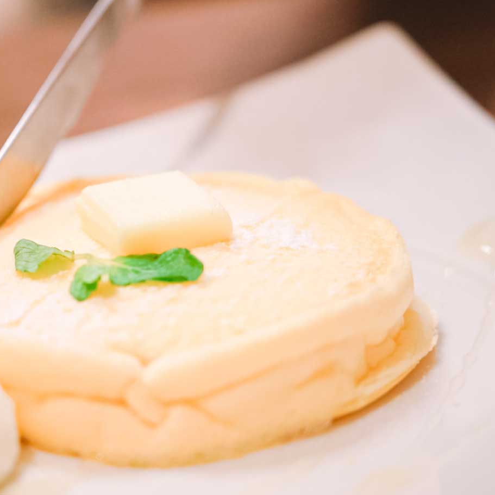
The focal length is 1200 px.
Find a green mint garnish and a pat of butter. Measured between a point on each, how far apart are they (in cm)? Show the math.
Green mint garnish: at (112, 267), depth ~ 26.9 cm
Pat of butter: at (152, 215), depth ~ 27.6 cm
Offset across the image ~ 1.5 cm
Depth offset = 27.6 - 26.9 = 0.7 cm
Distance = sqrt(offset across the image**2 + depth offset**2) = sqrt(1.5**2 + 0.7**2) = 1.7 cm
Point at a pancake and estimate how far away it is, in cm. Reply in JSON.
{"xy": [190, 338], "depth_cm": 25.6}
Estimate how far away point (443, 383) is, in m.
0.271
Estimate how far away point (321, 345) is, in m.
0.255
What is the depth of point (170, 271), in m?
0.267
